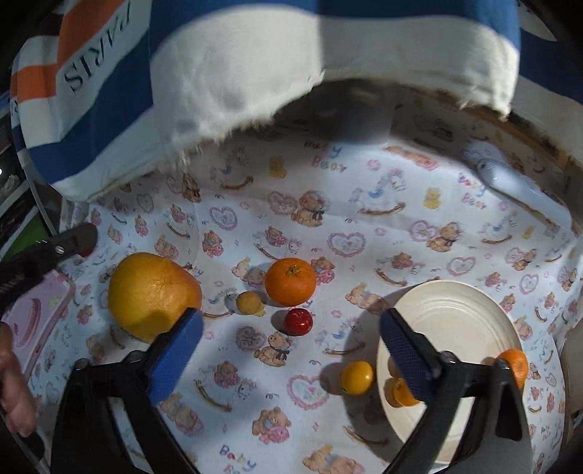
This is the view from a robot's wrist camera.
Of pixel 175,99 and the white plate @ 456,317, the camera is farther from the white plate @ 456,317.
The picture puts pixel 290,169 at a depth of 178 millimetres.
Pixel 363,300 sits 225 millimetres from the camera.
The depth of pixel 466,245 is 173 millimetres.
The direct distance between the bear-print cloth @ 364,226 and the white plate @ 456,317 works out to 151 millimetres.
Relative to the camera, the small red fruit @ 298,322 sits at a depth of 192 millimetres.
The picture puts the small yellow fruit @ 249,303 at a depth of 205 millimetres.
Comparing the bear-print cloth @ 364,226 with the large yellow-orange fruit @ 153,295, the object at greater depth is the bear-print cloth.
